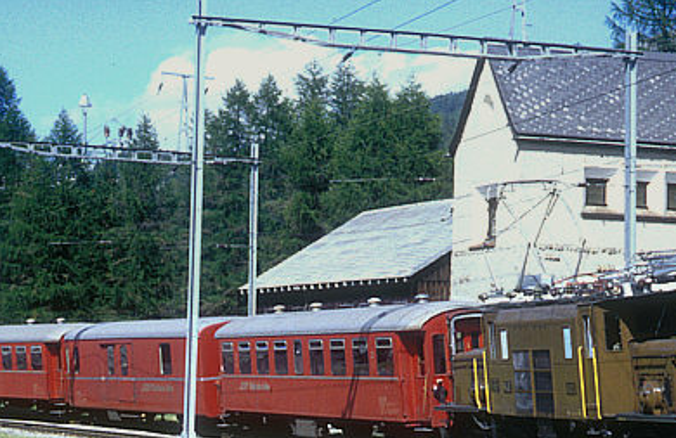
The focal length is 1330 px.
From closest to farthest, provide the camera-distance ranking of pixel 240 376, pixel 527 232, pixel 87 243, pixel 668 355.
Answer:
pixel 668 355, pixel 240 376, pixel 527 232, pixel 87 243

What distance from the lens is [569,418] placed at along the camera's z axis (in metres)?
21.7

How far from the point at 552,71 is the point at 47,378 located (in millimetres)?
19489

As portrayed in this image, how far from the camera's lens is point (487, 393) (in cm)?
2465

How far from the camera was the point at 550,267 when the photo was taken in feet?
137

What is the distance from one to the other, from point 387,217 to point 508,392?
36156 millimetres

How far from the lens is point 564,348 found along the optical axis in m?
21.8

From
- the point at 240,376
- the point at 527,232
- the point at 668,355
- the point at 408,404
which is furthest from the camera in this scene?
the point at 527,232

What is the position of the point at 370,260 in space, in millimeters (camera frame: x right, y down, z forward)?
(1215, 1581, 50286)

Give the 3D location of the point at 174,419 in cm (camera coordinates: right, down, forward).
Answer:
(-520, 638, 4193)

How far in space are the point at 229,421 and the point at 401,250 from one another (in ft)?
52.9

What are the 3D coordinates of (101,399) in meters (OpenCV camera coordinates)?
(-7.23, 5.51, 40.40)

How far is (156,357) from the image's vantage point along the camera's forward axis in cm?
3705

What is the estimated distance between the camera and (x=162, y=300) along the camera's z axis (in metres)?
79.3

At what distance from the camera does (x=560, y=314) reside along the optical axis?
72.1ft

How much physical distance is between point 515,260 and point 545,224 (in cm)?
152

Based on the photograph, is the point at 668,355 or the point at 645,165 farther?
the point at 645,165

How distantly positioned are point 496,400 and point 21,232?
56603 millimetres

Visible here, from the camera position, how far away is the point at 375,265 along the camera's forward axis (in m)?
48.9

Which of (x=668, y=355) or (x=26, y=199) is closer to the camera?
(x=668, y=355)

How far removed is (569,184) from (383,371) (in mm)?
15909

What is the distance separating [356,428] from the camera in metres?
30.7

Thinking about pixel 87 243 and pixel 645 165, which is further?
pixel 87 243
